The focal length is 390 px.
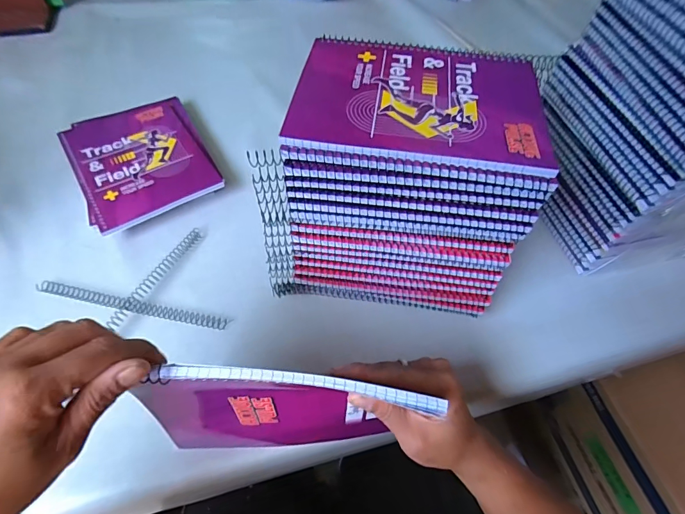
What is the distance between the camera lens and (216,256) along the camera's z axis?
45.0 cm

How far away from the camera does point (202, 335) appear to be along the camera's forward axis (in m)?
0.392

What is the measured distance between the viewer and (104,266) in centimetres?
43.7

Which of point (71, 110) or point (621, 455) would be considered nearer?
point (71, 110)

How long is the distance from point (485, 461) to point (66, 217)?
0.528 m

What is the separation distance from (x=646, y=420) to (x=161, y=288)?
2.716 ft

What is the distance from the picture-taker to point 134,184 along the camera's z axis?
473mm

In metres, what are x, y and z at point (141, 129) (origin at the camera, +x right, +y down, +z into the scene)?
(-0.272, -0.174, 0.527)

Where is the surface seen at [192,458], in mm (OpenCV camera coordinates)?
(-130, 174, 336)

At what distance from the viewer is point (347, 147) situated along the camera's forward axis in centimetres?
28.0

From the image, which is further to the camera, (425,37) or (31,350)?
(425,37)

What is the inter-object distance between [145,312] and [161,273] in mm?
45

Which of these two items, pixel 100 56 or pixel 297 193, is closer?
pixel 297 193

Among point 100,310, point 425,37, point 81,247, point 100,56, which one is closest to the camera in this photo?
point 100,310

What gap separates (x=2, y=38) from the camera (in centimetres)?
68.1

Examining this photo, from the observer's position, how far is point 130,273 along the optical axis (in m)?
0.435

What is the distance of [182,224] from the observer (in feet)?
1.533

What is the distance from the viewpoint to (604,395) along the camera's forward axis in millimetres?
727

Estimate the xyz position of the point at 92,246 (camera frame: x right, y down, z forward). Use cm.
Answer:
(-29.0, -1.3, 45.2)

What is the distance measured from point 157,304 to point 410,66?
0.340m

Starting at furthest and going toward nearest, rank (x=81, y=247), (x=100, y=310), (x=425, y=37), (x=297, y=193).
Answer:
(x=425, y=37) → (x=81, y=247) → (x=100, y=310) → (x=297, y=193)

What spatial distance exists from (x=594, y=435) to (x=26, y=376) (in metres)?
0.918

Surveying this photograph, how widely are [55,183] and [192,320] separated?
1.024 ft
